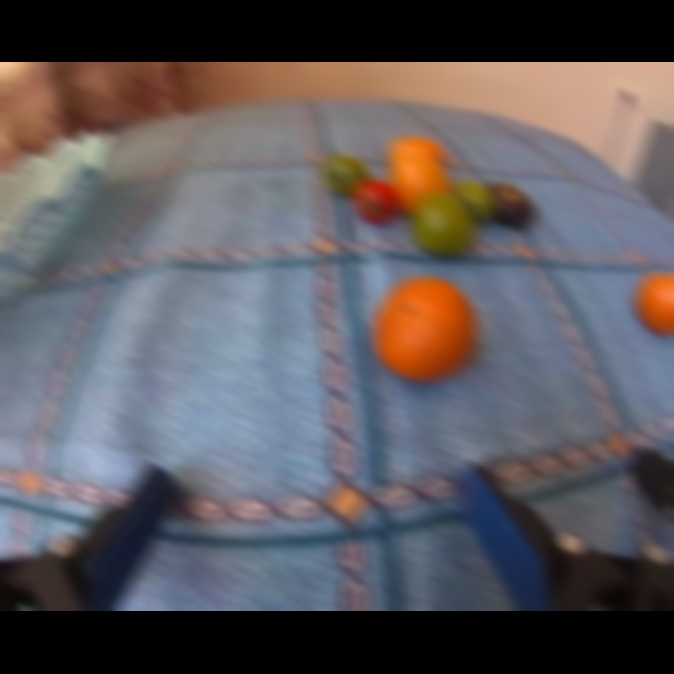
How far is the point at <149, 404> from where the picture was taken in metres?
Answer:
Around 0.121 m.
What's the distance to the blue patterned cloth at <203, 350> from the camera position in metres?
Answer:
It's roughly 0.140 m from the lens.
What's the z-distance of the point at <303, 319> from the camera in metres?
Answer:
Estimated at 0.153 m.
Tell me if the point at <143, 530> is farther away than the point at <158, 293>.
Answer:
No.
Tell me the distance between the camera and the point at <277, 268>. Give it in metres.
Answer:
I'd say 0.173 m.
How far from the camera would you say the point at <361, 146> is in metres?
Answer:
Roughly 0.282 m from the viewpoint.
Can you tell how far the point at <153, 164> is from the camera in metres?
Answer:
Its depth is about 0.266 m.
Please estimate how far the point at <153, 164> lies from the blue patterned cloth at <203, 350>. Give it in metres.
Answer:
Straight line: 0.237 m.
